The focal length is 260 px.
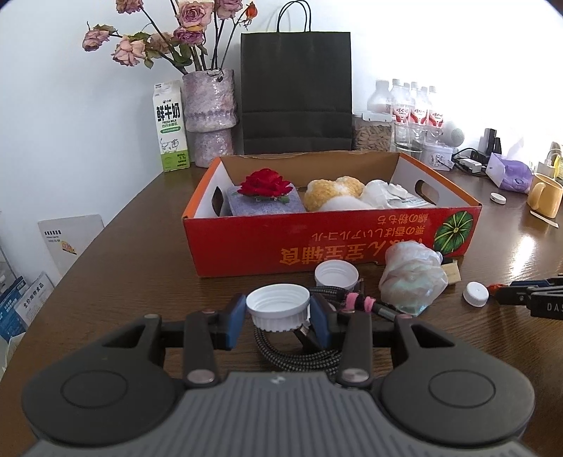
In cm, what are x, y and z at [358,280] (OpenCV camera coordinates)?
(7.4, 4.2, 23.6)

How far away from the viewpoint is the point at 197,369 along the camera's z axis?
6.2cm

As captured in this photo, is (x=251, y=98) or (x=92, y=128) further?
(x=92, y=128)

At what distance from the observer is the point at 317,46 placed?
48.1 cm

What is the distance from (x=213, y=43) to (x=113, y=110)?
0.378m

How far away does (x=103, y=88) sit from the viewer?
22.91 inches

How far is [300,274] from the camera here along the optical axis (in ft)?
0.885

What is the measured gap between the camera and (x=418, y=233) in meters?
0.251

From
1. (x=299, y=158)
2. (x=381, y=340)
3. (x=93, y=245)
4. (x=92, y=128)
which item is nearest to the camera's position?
(x=381, y=340)

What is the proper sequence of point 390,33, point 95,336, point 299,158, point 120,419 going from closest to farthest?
point 120,419 < point 95,336 < point 299,158 < point 390,33

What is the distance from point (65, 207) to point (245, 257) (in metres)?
0.979

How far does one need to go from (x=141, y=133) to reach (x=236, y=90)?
32.4 cm

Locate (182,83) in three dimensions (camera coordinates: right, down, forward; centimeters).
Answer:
(-24.3, -38.3, 55.3)

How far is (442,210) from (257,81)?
0.488 metres

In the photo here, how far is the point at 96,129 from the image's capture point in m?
0.649

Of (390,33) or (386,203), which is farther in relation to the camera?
(390,33)

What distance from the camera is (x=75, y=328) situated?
20.1 cm

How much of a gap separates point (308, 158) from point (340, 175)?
0.068 meters

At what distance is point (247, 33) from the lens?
1.537 feet

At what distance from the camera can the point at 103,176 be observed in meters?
0.735

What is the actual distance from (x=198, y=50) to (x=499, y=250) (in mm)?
685

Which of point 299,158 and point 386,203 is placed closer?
point 386,203

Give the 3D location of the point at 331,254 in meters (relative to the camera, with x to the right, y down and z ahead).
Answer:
(0.053, 0.020, 0.258)
